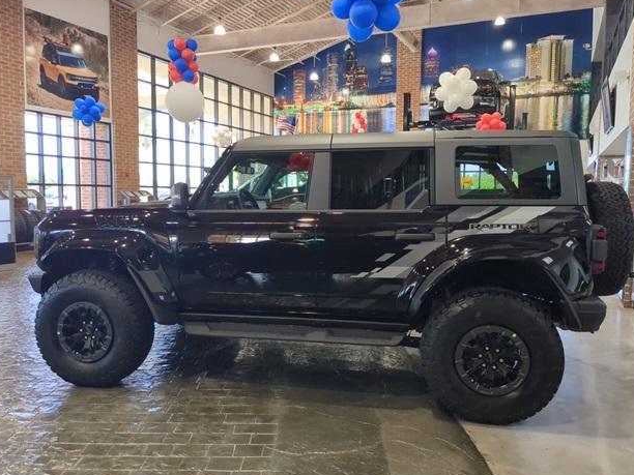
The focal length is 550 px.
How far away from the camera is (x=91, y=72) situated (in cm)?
1385

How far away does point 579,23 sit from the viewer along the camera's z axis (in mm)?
16700

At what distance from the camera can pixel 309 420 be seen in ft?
10.5

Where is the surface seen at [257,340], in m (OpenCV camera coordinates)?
(-0.53, 0.93, 4.88)

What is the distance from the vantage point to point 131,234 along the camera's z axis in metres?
3.58

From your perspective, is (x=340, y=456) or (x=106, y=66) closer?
(x=340, y=456)

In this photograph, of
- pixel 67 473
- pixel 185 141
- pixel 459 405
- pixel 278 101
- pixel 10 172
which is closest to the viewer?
pixel 67 473

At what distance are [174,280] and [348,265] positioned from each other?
3.80 feet

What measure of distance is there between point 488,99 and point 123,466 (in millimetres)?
10197

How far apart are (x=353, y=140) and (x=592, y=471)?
87.6 inches

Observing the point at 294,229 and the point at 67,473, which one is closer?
the point at 67,473

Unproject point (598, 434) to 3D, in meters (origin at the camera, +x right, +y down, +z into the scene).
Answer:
(1.58, 1.11, 3.06)

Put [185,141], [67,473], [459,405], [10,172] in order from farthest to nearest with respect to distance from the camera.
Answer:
[185,141] → [10,172] → [459,405] → [67,473]

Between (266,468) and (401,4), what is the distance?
15.8 m

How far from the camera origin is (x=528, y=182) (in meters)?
3.17

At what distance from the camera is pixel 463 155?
3275 millimetres

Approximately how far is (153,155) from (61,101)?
12.8 ft

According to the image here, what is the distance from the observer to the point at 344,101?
21.2 metres

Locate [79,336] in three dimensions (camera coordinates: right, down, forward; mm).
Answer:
(-1620, 678, 3710)

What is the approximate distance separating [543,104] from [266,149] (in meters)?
15.9

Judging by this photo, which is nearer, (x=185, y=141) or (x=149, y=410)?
(x=149, y=410)

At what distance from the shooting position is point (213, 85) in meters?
19.6

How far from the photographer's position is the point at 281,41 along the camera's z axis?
14590mm
